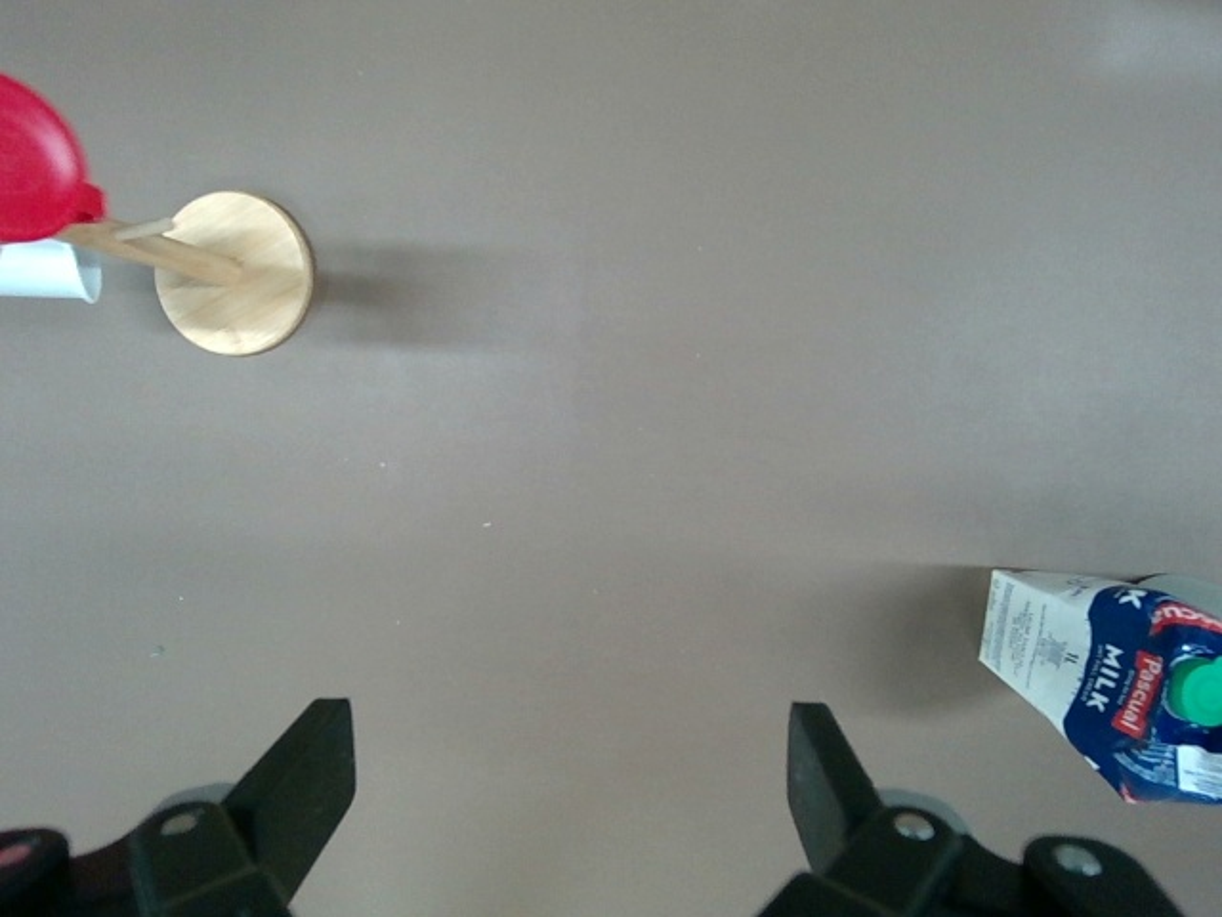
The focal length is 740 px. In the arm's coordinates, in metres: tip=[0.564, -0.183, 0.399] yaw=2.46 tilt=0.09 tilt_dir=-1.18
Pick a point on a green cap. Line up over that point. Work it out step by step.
Green cap: pixel (1194, 692)
Going straight down, the gripper lands at: (649, 524)
Offset right in the picture ≈ 0.276 m
Offset up in the picture ≈ -0.064 m
Picture right, in the arm's axes = (cos(yaw), sin(yaw)) = (cos(2.46), sin(2.46)) = (-0.777, 0.630)
Picture up, in the arm's axes = (-sin(yaw), cos(yaw)) = (-0.630, -0.777)
Move = offset right × picture right + offset up × picture up = 0.276 × (-0.777, 0.630) + (-0.064) × (-0.630, -0.777) = (-0.174, 0.224) m
New position = tip + move = (0.564, -0.183) + (-0.174, 0.224) = (0.390, 0.041) m
Length of the move = √((-0.174)² + 0.224²) = 0.284 m
Lined up before moving (within 0.02 m)? 0.284 ≥ 0.02, so no
